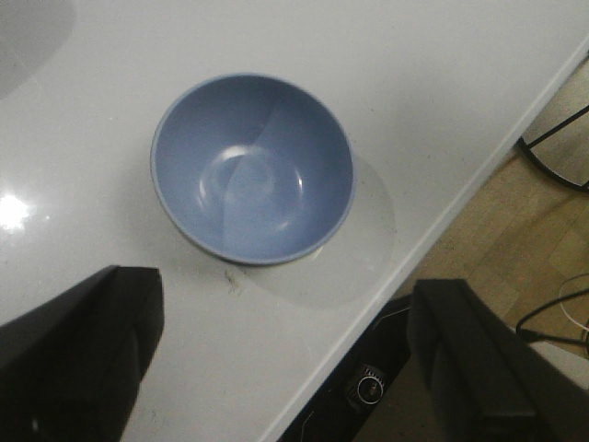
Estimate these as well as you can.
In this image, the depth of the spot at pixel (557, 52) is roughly seventeen inches.
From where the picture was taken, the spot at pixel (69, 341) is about three inches away.
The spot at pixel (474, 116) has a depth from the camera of sixteen inches.
